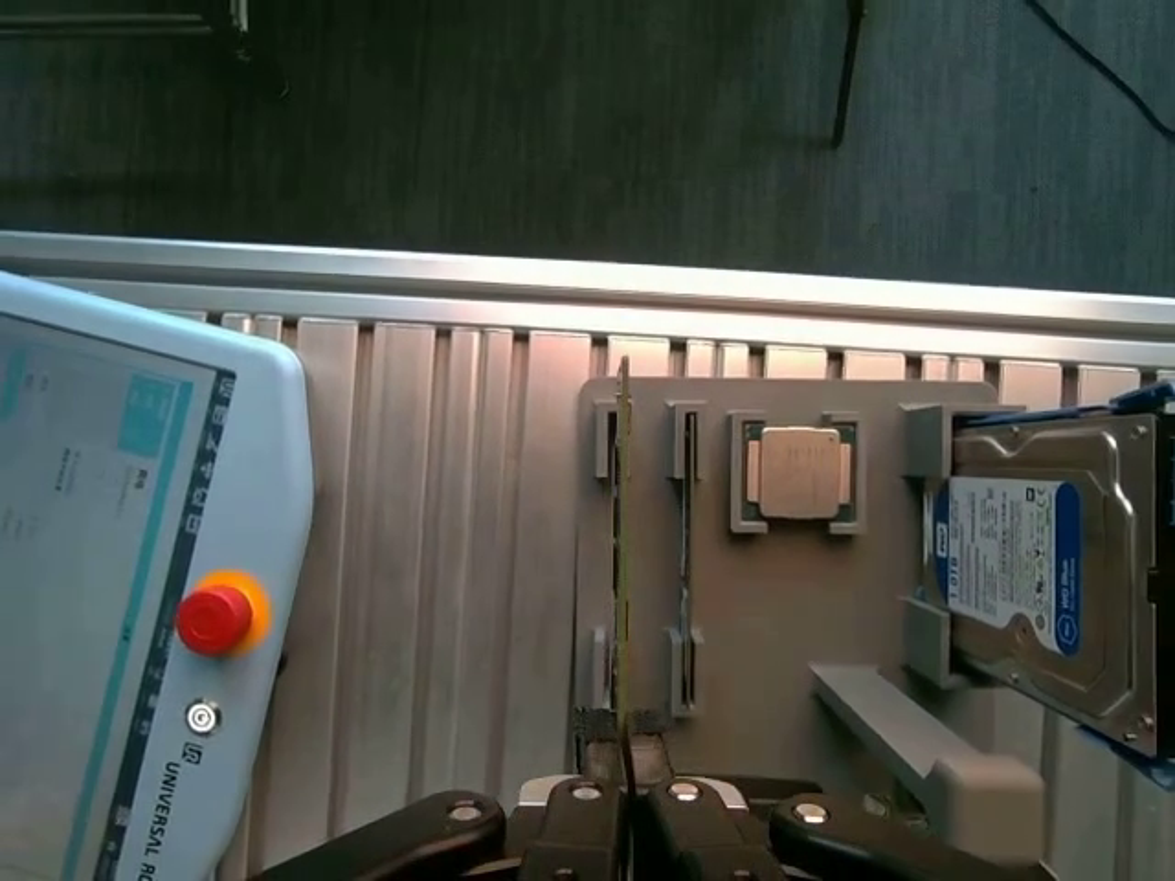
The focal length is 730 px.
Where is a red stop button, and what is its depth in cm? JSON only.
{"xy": [213, 619], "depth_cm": 30.8}
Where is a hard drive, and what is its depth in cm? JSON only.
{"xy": [1051, 522], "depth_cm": 25.3}
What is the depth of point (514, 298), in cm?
37.5
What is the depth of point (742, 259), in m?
1.217
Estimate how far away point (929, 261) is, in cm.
122.0
